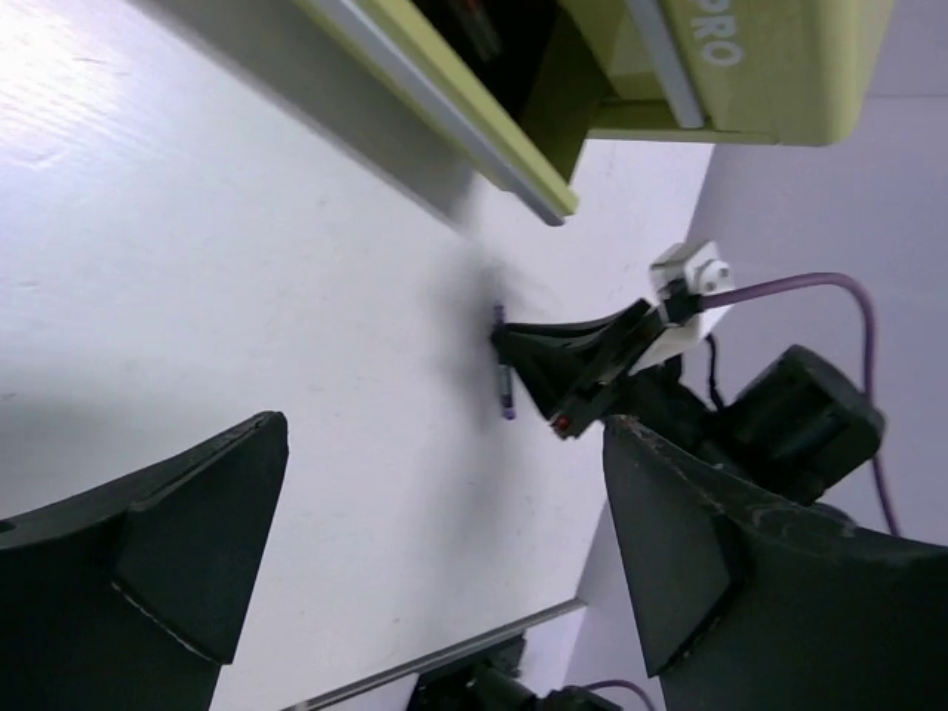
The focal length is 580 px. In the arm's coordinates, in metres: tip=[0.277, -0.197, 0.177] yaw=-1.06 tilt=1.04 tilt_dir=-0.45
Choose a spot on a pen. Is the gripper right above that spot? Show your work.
Pen: pixel (502, 388)
Going straight down, the gripper lands at: (131, 320)
Error right in the image ≈ 0.272 m
Error up in the image ≈ -0.125 m
Image right, in the arm's axes = (cos(yaw), sin(yaw)) = (cos(-1.06), sin(-1.06)) = (0.489, -0.872)
Image up, in the arm's axes = (-sin(yaw), cos(yaw)) = (0.872, 0.489)
Move = error right · image right + error up · image up = 0.272 · (0.489, -0.872) + (-0.125) · (0.872, 0.489) = (0.024, -0.298) m
New position = tip + move = (0.277, -0.197) + (0.024, -0.298) = (0.301, -0.495) m
Length of the move = √(0.024² + (-0.298)²) = 0.299 m
Lined up (within 0.02 m)? 0.299 ≥ 0.02, so no
